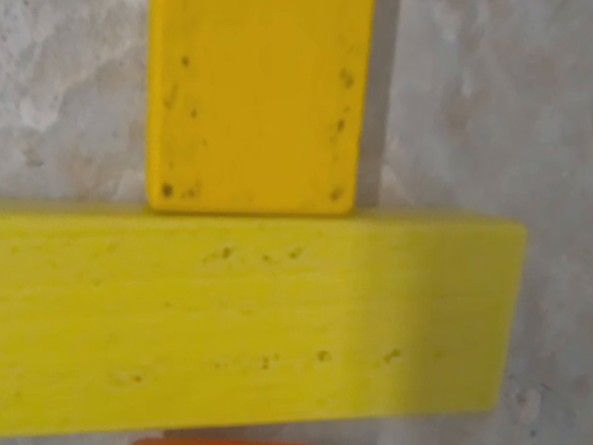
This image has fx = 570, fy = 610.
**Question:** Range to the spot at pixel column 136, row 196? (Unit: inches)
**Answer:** 3 inches or so.

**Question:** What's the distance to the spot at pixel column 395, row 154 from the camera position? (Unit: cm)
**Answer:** 10 centimetres.

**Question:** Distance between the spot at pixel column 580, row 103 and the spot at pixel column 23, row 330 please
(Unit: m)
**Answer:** Just about 0.10 metres.

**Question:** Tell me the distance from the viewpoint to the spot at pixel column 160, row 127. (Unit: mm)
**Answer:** It's roughly 76 millimetres from the lens.

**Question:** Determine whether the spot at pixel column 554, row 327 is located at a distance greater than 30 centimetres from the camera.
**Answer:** No

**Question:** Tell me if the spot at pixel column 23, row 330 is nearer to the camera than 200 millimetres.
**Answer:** Yes

